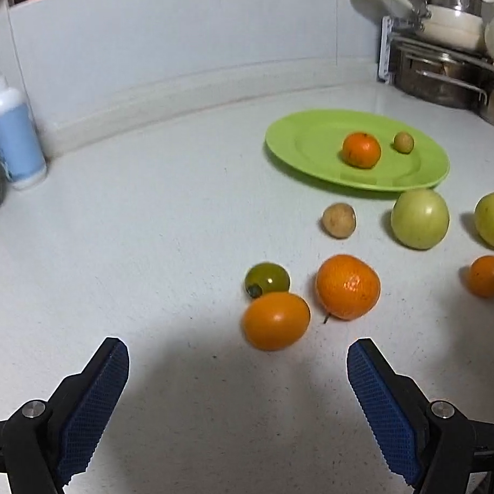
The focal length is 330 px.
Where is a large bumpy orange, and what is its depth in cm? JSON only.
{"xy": [348, 286], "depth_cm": 18.1}
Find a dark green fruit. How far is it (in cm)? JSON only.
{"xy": [264, 278], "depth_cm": 20.2}
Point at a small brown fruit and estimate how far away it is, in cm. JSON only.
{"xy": [339, 217], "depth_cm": 24.6}
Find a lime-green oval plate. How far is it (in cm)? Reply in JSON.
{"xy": [306, 139], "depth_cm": 38.7}
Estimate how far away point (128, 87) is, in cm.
44.4
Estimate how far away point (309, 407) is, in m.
0.162
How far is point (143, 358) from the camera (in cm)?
19.0
